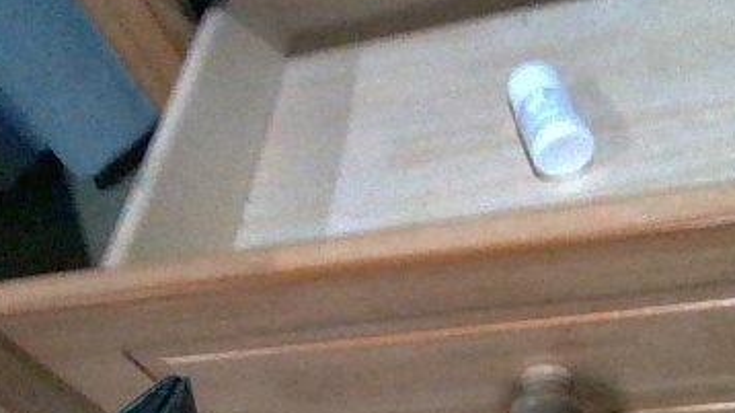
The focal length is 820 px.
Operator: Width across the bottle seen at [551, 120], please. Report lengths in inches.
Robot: 1.2 inches
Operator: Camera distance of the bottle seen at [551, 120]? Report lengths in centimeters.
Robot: 38.0 centimeters
